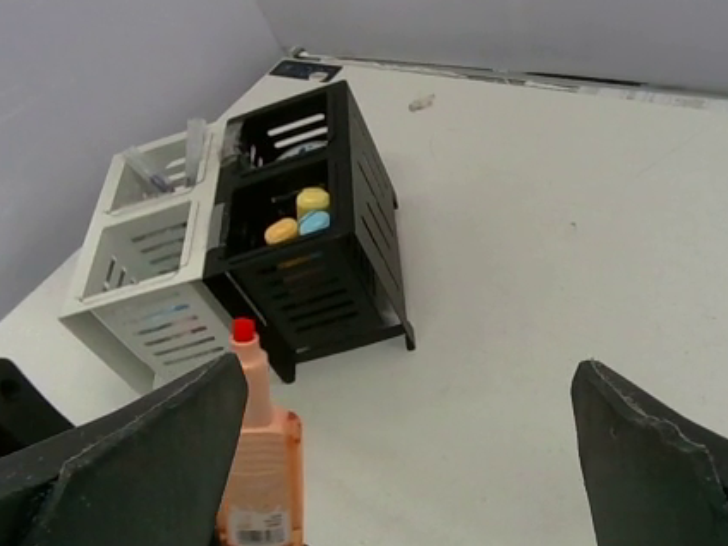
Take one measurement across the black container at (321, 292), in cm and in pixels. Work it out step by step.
True size ≈ 21.0 cm
Opposite edges: (265, 108), (331, 353)
Size in the image = √((331 - 265)² + (353 - 108)²) = 254 px
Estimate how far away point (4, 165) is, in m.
0.700
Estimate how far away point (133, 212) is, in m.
0.509
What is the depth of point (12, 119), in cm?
69.5
